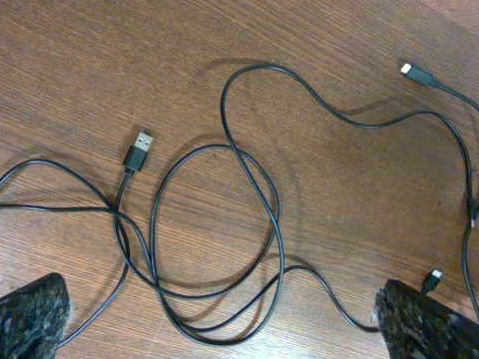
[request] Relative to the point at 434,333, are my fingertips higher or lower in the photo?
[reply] Higher
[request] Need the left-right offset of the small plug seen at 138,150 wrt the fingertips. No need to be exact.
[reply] Left by 7 cm
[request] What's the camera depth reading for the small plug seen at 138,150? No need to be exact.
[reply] 26 cm
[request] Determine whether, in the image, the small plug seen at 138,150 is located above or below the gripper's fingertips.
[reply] Above
